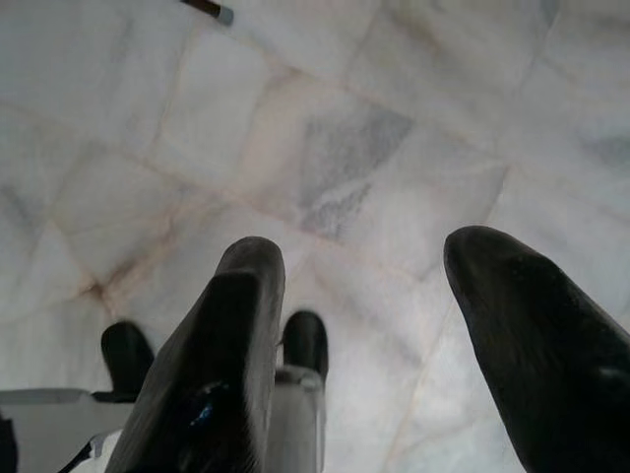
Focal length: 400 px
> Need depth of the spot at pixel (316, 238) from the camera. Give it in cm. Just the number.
64.3
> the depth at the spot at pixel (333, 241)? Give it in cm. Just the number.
64.3
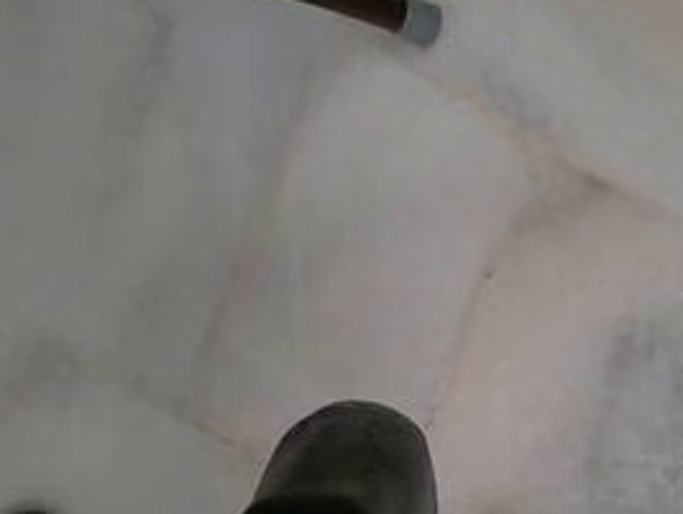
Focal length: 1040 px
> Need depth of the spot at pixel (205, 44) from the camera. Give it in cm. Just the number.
69.5
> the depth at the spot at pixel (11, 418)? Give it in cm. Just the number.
68.6
